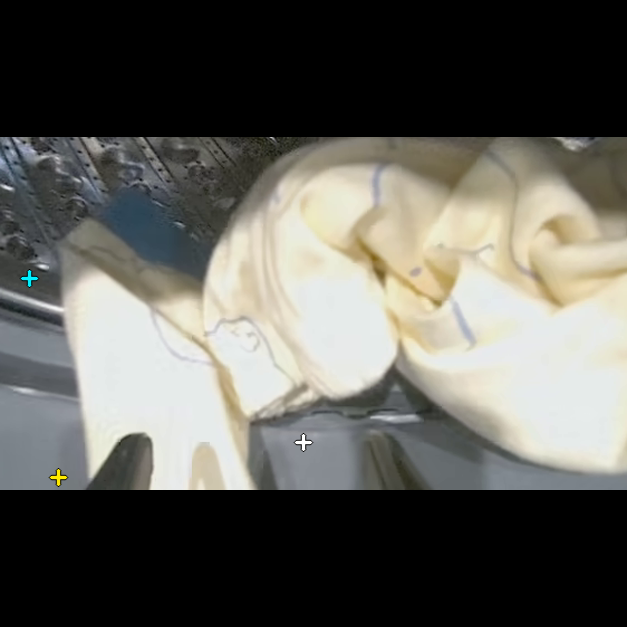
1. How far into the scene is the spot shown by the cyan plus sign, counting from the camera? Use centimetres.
18.6 cm
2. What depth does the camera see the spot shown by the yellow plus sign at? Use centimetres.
15.8 cm
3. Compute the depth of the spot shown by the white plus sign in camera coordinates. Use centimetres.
16.9 cm
